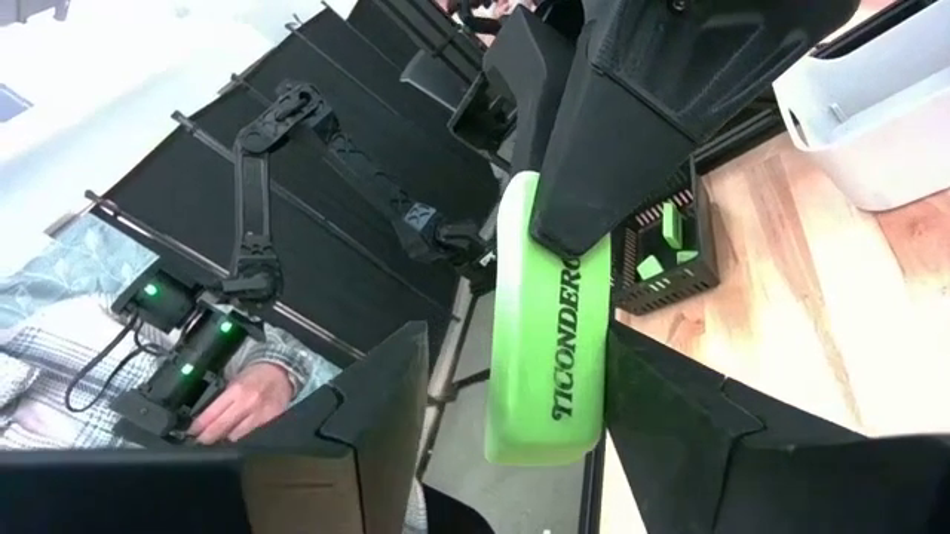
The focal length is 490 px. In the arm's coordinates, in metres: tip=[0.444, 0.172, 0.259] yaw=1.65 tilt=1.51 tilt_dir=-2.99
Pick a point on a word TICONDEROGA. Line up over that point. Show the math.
Word TICONDEROGA: pixel (566, 330)
Spot straight below the gripper: below the image
Gap right in the image: about 0.014 m
Gap up in the image: about -0.012 m (as if seen from straight overhead; perspective puts the point's pixel above the landing spot)
Image right, in the arm's axes = (cos(yaw), sin(yaw)) = (cos(1.65), sin(1.65)) = (-0.079, 0.997)
Image up, in the arm's axes = (-sin(yaw), cos(yaw)) = (-0.997, -0.079)
Move = gap right * image right + gap up * image up = 0.014 * (-0.079, 0.997) + (-0.012) * (-0.997, -0.079) = (0.011, 0.015) m
Target = tip + move = (0.444, 0.172) + (0.011, 0.015) = (0.455, 0.187) m
Length of the move = sqrt(0.011^2 + 0.015^2) = 0.019 m
Lined up before the move (within 0.02 m)? 0.019 < 0.02, so yes
